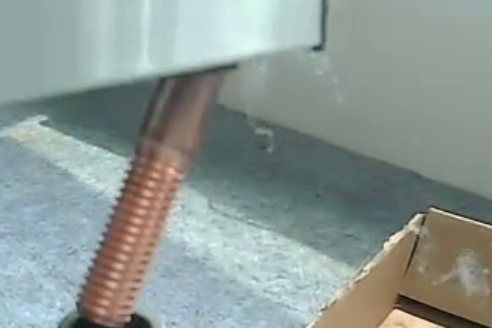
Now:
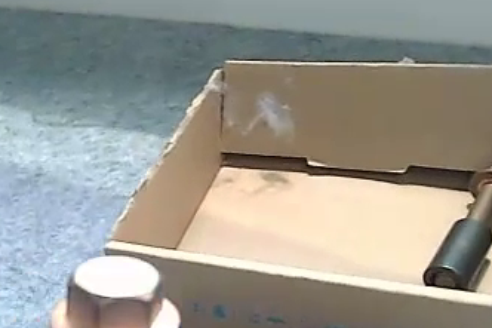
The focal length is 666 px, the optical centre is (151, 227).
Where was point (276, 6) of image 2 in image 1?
[476, 170]
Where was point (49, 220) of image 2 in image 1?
[209, 305]
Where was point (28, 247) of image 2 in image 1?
[185, 324]
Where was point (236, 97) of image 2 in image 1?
[434, 245]
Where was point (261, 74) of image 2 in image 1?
[467, 232]
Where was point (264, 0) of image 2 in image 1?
[465, 161]
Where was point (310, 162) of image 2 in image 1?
out of view
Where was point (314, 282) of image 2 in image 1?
out of view
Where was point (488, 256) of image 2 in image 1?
out of view
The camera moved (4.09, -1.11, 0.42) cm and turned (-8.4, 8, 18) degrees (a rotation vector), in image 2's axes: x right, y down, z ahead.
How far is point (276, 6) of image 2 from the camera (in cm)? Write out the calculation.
Match in image 1: (476, 170)
Lens distortion: small
Without the rotation = (476, 170) rotated by (8.4, -8, -18) degrees = (330, -6)
Shift in x = 330 − 276 = 54 px
Pixels from centre = 330 − 151 = 179 px
Depth = (focal length × move right − pixels from centre × move ahead) ÷ shift = (666 × 4.09 − 179 × 0.42) ÷ 54 = (2723.94 − 75.18) ÷ 54 = 2648.76 ÷ 54 = 49.1 cm
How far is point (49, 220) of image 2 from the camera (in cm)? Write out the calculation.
Match in image 1: (209, 305)
Lens distortion: small
Without the rotation = (209, 305) rotated by (8.4, -8, -18) degrees = (123, 201)
Shift in x = 123 − 49 = 74 px
Pixels from centre = 123 − 151 = -28 px
Depth = (focal length × move right − pixels from centre × move ahead) ÷ shift = (666 × 4.09 − (-28) × 0.42) ÷ 74 = (2723.94 − (-11.76)) ÷ 74 = 2735.7 ÷ 74 = 37.0 cm
